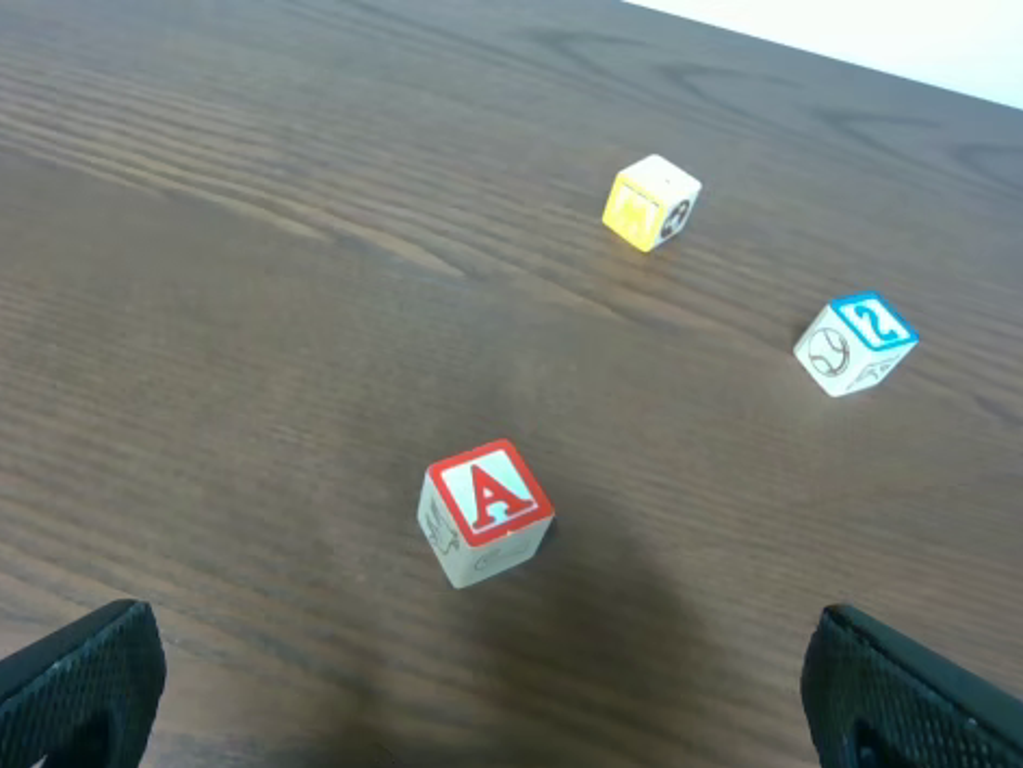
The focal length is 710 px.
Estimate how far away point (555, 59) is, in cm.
45.2
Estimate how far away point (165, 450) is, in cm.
23.3
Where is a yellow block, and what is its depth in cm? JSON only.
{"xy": [633, 215], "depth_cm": 33.6}
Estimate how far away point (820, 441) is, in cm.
28.6
